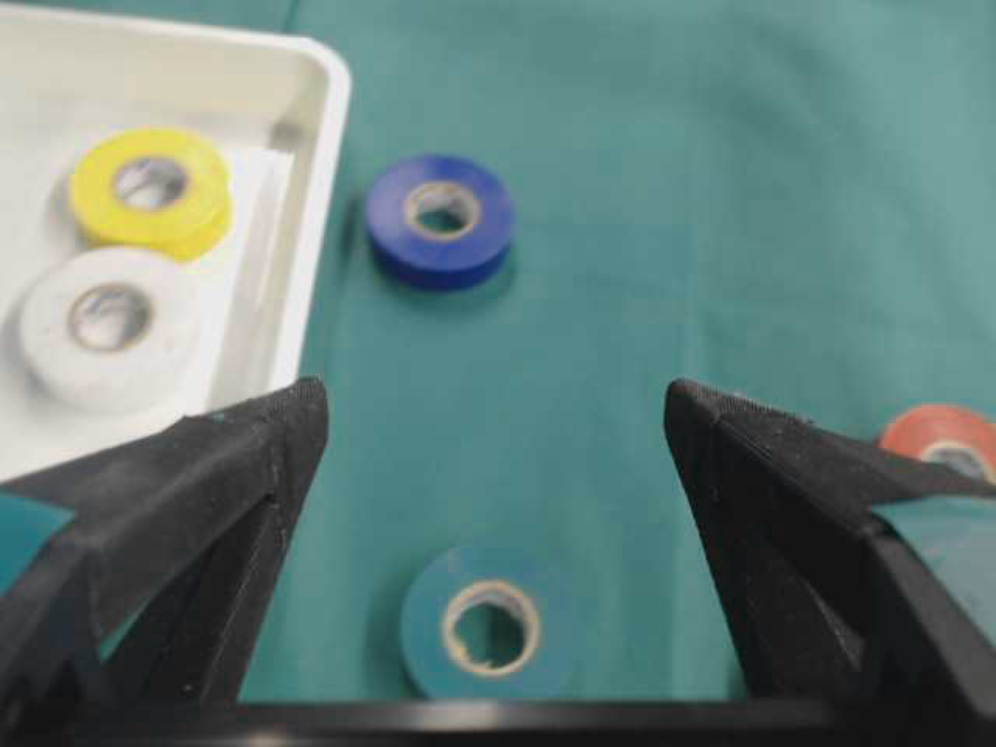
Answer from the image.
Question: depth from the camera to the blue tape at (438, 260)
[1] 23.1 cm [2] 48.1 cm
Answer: [2] 48.1 cm

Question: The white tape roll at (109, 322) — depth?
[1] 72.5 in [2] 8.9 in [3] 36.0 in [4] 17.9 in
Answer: [4] 17.9 in

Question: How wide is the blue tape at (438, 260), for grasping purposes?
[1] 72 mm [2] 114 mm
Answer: [1] 72 mm

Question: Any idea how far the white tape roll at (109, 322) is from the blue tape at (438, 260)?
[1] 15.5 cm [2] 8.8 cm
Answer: [1] 15.5 cm

